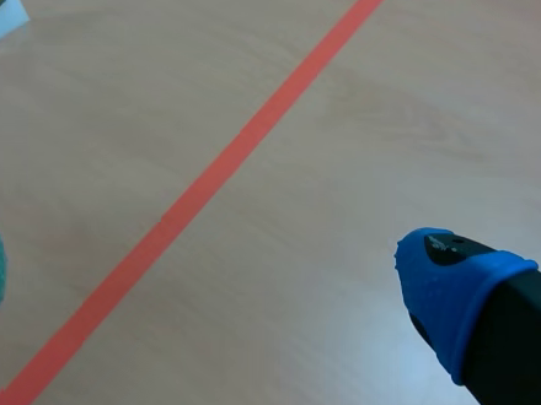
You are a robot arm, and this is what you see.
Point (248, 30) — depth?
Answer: 47.4 cm from the camera.
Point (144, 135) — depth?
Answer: 40.6 cm from the camera.
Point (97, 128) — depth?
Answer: 41.1 cm from the camera.
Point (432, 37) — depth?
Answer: 46.1 cm from the camera.
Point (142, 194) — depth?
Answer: 37.3 cm from the camera.
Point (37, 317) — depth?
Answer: 32.0 cm from the camera.
